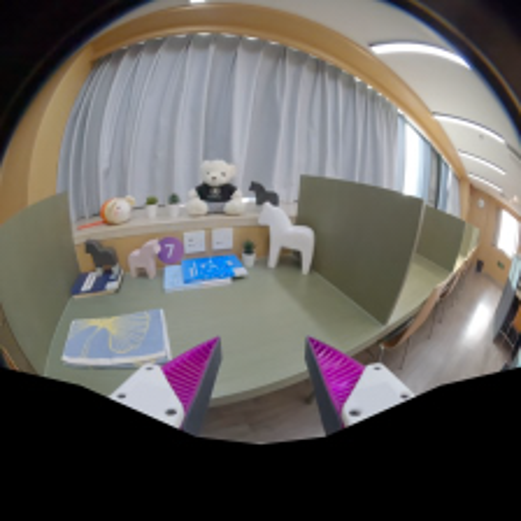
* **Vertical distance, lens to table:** 40 centimetres
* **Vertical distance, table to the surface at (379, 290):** 10 centimetres
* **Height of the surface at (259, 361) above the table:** 0 centimetres
